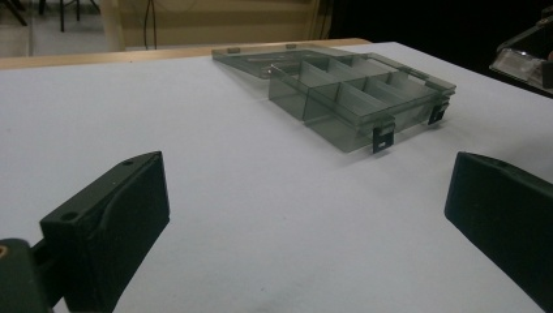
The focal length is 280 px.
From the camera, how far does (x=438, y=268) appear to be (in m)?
0.179

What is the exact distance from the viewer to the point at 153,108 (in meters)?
0.286

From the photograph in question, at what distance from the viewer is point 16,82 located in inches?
11.19

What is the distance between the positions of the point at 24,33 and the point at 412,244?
317.6cm

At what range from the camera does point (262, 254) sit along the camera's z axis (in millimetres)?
169

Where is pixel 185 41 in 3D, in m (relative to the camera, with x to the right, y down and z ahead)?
(-0.494, -0.630, 1.537)

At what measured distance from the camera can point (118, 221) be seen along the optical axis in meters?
0.065

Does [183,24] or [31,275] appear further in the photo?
[183,24]

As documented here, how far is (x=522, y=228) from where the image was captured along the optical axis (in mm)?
70

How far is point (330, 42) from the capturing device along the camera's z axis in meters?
0.672

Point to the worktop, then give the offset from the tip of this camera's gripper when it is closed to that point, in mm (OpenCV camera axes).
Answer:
(228, 196), offset (-44, 27, 93)

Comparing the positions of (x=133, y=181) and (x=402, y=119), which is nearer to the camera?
(x=133, y=181)

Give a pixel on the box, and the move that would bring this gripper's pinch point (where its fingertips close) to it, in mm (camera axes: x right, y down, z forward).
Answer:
(352,91), offset (69, -69, 182)

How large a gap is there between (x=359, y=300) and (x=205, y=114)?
21.9 cm

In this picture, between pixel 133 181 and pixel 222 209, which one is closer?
pixel 133 181

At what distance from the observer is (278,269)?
0.163m

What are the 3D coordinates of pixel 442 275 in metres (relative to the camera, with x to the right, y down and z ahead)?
(0.103, 0.074, 0.174)

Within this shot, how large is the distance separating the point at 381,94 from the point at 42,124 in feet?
1.090

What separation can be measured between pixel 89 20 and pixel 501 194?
3.560 m
